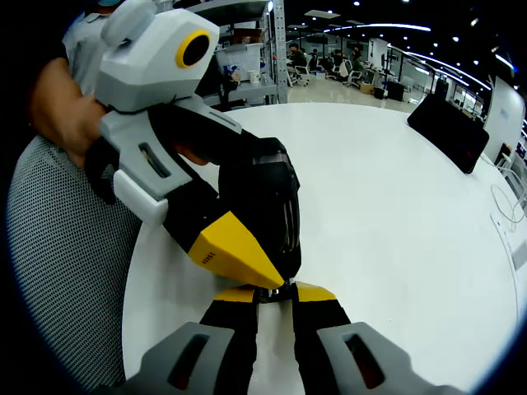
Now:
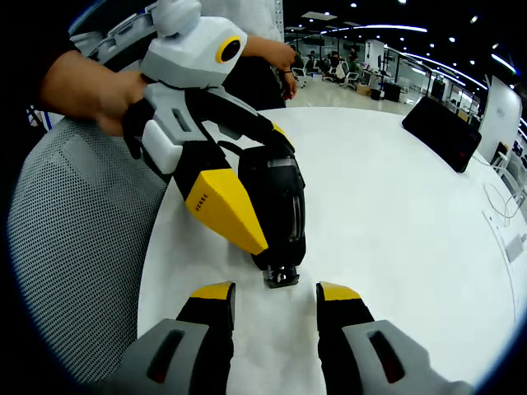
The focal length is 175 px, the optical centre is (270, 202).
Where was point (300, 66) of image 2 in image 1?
[303, 64]
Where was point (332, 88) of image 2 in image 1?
[335, 86]
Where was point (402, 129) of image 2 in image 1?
[407, 127]
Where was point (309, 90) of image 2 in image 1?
[312, 88]
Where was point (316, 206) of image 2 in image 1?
[313, 209]
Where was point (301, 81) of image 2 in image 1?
[304, 79]
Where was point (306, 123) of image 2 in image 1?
[306, 120]
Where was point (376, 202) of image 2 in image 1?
[380, 205]
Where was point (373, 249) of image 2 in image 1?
[375, 260]
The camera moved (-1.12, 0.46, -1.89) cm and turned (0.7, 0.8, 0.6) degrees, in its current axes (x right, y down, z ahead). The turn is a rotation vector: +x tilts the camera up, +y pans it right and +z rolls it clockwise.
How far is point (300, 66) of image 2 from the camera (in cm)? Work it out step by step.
Match in image 1: (303, 64)
Lens distortion: too large to triangulate
Estimated depth ≈ 326.4 cm
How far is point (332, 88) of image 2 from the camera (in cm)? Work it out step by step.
Match in image 1: (335, 86)
Lens distortion: too large to triangulate
Estimated depth ≈ 345.8 cm
